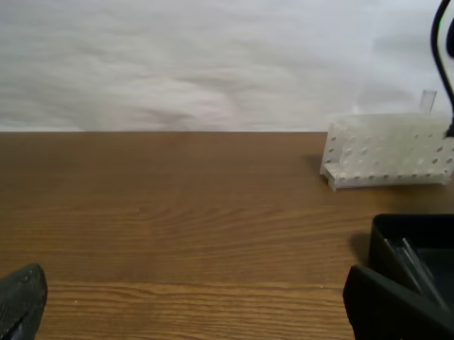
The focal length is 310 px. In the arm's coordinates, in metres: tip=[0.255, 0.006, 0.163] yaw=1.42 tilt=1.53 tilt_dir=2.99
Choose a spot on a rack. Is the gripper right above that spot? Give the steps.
Rack: at (389, 150)
Spot straight below the gripper: below the image
Offset right in the image ≈ 0.252 m
Offset up in the image ≈ 0.333 m
Image right, in the arm's axes = (cos(yaw), sin(yaw)) = (cos(1.42), sin(1.42)) = (0.150, 0.989)
Image up, in the arm's axes = (-sin(yaw), cos(yaw)) = (-0.989, 0.150)
Move = offset right × image right + offset up × image up = 0.252 × (0.150, 0.989) + 0.333 × (-0.989, 0.150) = (-0.292, 0.299) m
Target = tip + move = (0.255, 0.006) + (-0.292, 0.299) = (-0.037, 0.305) m
Length of the move = √((-0.292)² + 0.299²) = 0.418 m
Lined up (within 0.02 m)? 0.418 ≥ 0.02, so no
